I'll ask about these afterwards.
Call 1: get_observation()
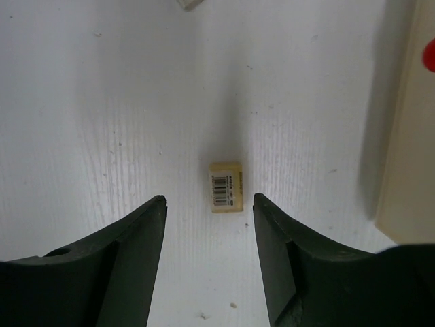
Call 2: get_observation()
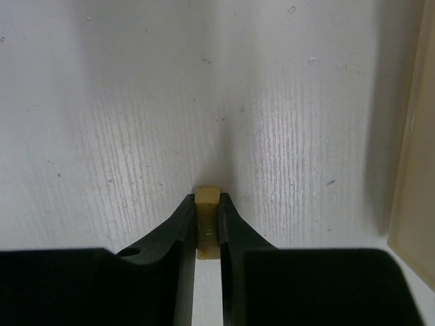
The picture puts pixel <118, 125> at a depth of 13.9 cm.
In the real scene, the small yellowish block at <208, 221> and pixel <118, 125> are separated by 6.7 cm, point to point.
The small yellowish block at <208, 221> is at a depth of 13.0 cm.
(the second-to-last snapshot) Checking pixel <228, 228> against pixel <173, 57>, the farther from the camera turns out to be pixel <228, 228>.
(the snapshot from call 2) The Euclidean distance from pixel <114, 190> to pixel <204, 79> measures 7.9 cm.
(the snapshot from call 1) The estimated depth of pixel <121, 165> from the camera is 18.9 cm.
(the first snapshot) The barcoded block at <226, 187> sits 17.9 cm from the camera.
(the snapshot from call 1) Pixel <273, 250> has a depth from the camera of 9.5 cm.
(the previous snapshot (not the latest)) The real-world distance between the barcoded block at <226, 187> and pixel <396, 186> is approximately 11.3 cm.
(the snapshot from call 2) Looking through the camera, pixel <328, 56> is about 12.7 cm away.
